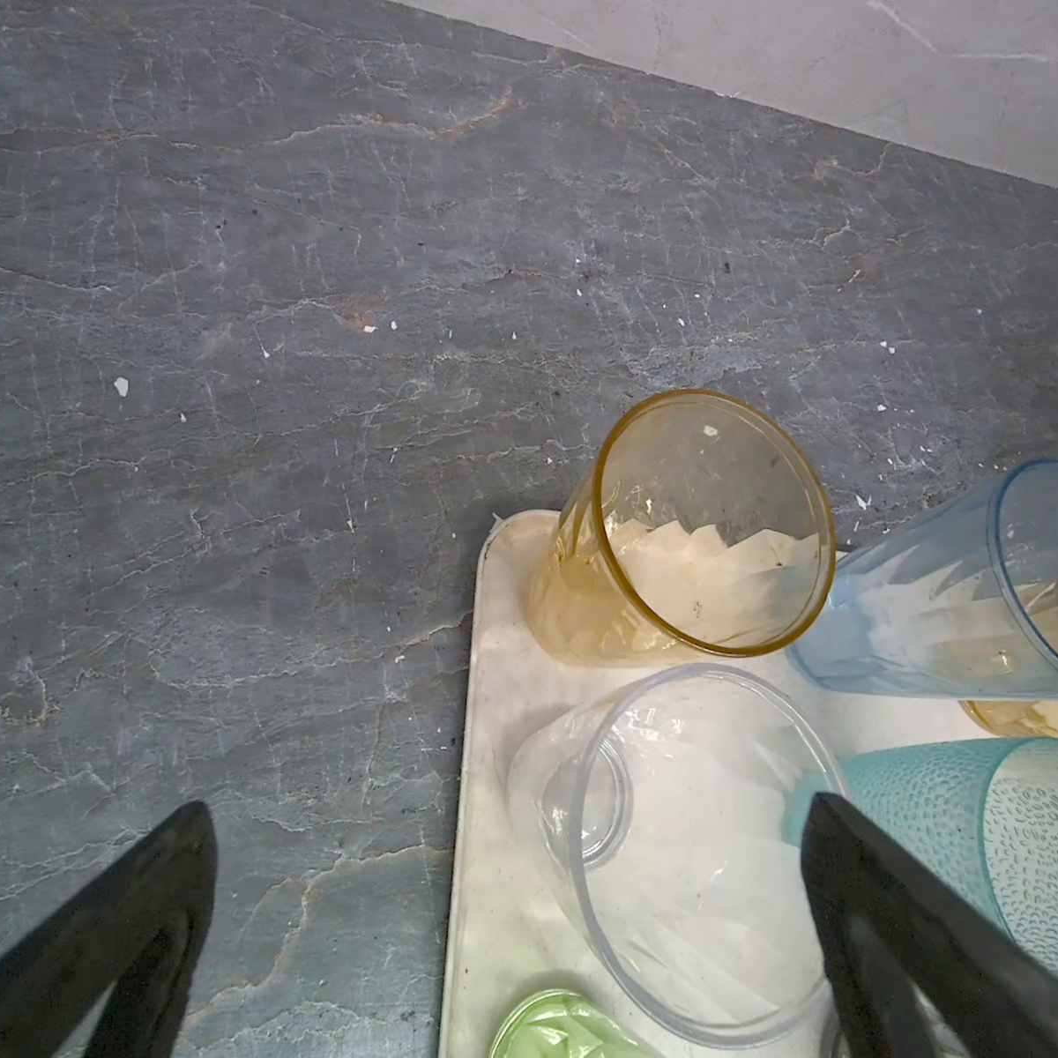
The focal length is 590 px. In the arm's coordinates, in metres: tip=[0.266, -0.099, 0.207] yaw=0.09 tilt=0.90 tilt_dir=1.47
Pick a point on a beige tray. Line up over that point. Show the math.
Beige tray: pixel (516, 945)
Spot straight below the gripper: (413, 802)
Error right in the picture ≈ 0.048 m
Error up in the picture ≈ -0.054 m
Picture right, in the arm's axes = (cos(yaw), sin(yaw)) = (cos(0.09), sin(0.09)) = (0.996, 0.090)
Picture up, in the arm's axes = (-sin(yaw), cos(yaw)) = (-0.090, 0.996)
Move = error right × picture right + error up × picture up = 0.048 × (0.996, 0.090) + (-0.054) × (-0.090, 0.996) = (0.053, -0.049) m
Target = tip + move = (0.266, -0.099) + (0.053, -0.049) = (0.319, -0.148) m
Length of the move = √(0.053² + (-0.049)²) = 0.072 m
Lined up to begin with (within 0.02 m)? 0.072 ≥ 0.02, so no
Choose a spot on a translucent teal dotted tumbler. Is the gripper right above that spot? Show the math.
Translucent teal dotted tumbler: pixel (1016, 817)
Spot straight below the gripper: (413, 802)
Error right in the picture ≈ 0.197 m
Error up in the picture ≈ -0.003 m
Picture right, in the arm's axes = (cos(yaw), sin(yaw)) = (cos(0.09), sin(0.09)) = (0.996, 0.090)
Picture up, in the arm's axes = (-sin(yaw), cos(yaw)) = (-0.090, 0.996)
Move = error right × picture right + error up × picture up = 0.197 × (0.996, 0.090) + (-0.003) × (-0.090, 0.996) = (0.196, 0.015) m
Target = tip + move = (0.266, -0.099) + (0.196, 0.015) = (0.462, -0.084) m
Length of the move = √(0.196² + 0.015²) = 0.197 m
Lined up (within 0.02 m)? 0.197 ≥ 0.02, so no
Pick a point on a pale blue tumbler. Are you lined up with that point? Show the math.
Pale blue tumbler: pixel (1016, 597)
Spot straight below the gripper: (413, 802)
Error right in the picture ≈ 0.189 m
Error up in the picture ≈ 0.062 m
Picture right, in the arm's axes = (cos(yaw), sin(yaw)) = (cos(0.09), sin(0.09)) = (0.996, 0.090)
Picture up, in the arm's axes = (-sin(yaw), cos(yaw)) = (-0.090, 0.996)
Move = error right × picture right + error up × picture up = 0.189 × (0.996, 0.090) + 0.062 × (-0.090, 0.996) = (0.183, 0.079) m
Target = tip + move = (0.266, -0.099) + (0.183, 0.079) = (0.449, -0.020) m
Length of the move = √(0.183² + 0.079²) = 0.199 m
Lined up (within 0.02 m)? 0.199 ≥ 0.02, so no
